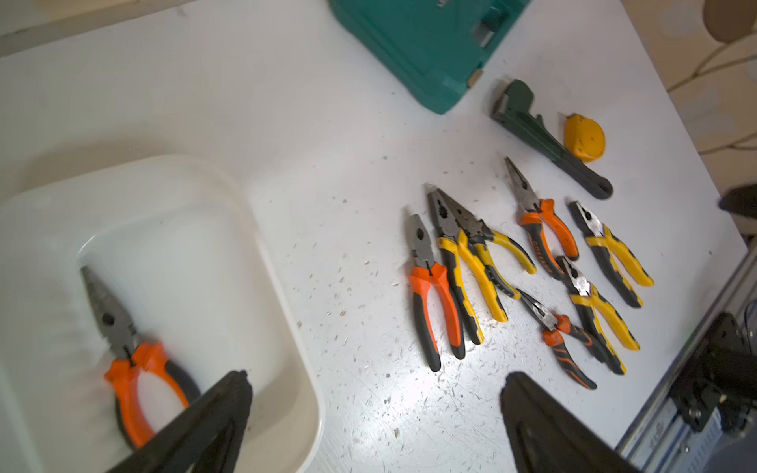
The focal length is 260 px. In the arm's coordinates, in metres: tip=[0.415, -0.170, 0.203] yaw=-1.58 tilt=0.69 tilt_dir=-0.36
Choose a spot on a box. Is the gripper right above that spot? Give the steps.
Box: at (213, 315)
Spot straight below the gripper: (327, 319)
Gap right in the picture: about -0.104 m
Gap up in the picture: about 0.007 m
Picture right, in the arm's axes = (cos(yaw), sin(yaw)) = (cos(-1.58), sin(-1.58)) = (-0.009, -1.000)
Picture up, in the arm's axes = (-sin(yaw), cos(yaw)) = (1.000, -0.009)
Move = gap right * picture right + gap up * picture up = -0.104 * (-0.009, -1.000) + 0.007 * (1.000, -0.009) = (0.008, 0.104) m
Goal = tip + move = (0.415, -0.170) + (0.008, 0.104) = (0.423, -0.066) m
Length of the move = sqrt(0.008^2 + 0.104^2) = 0.104 m
Lined up (within 0.02 m)? 0.104 >= 0.02, so no
